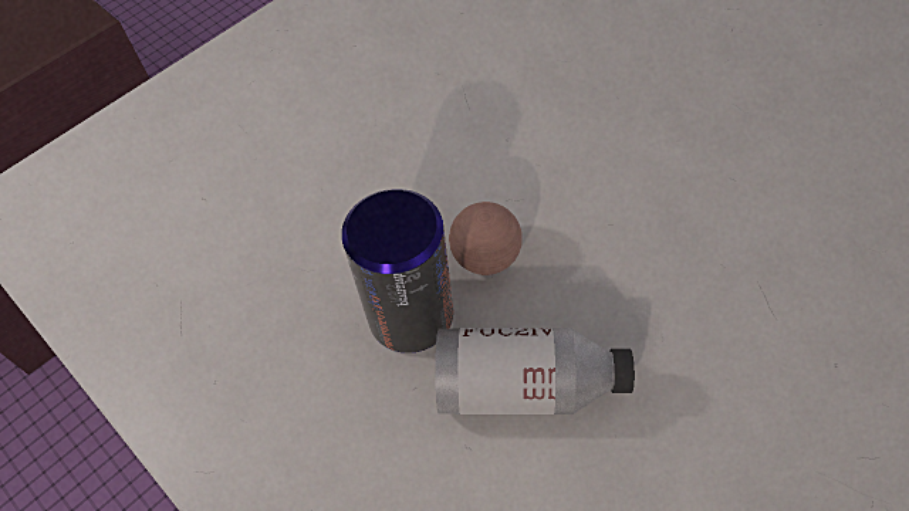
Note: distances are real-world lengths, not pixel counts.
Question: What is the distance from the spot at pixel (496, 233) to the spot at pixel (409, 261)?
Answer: 11.0 cm

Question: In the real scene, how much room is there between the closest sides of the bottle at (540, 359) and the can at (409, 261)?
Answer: 0.6 cm

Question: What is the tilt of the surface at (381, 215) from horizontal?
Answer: 0 degrees

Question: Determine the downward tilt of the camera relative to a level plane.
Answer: 57 degrees

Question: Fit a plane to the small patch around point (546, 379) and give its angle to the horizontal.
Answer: 36 degrees

